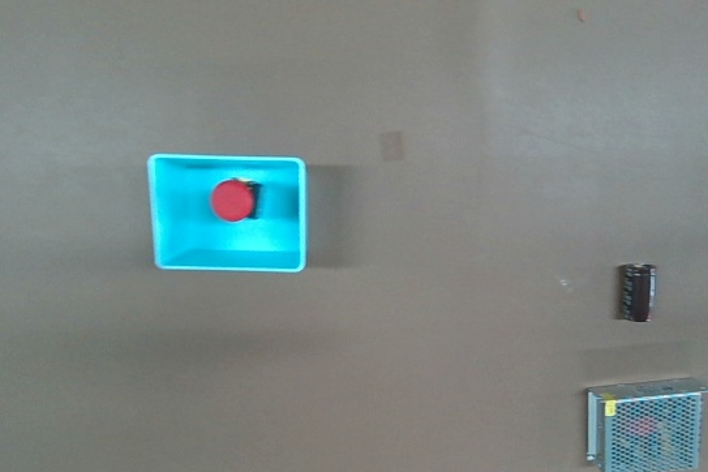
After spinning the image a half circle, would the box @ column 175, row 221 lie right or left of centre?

right

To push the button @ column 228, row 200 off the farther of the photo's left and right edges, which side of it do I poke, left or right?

left

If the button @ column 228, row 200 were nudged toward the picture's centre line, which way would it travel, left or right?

right

